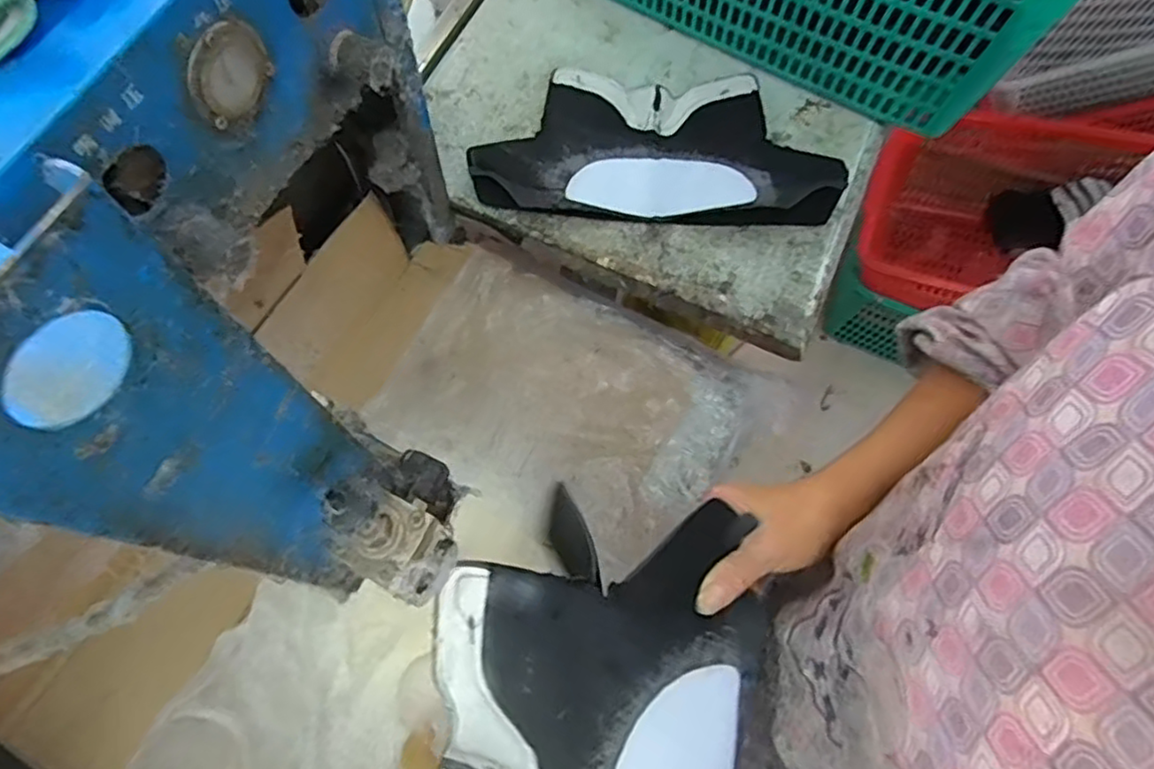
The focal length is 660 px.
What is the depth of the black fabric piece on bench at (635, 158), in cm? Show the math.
Edge pixels: (467, 156), (846, 166)
Actual size ≈ 41.5 cm
Size in the image = √((846 - 467)² + (166 - 156)²) = 379 px
Depth = focal length · actual size / size in the image = 660 · 41.5 / 379 = 72.3 cm
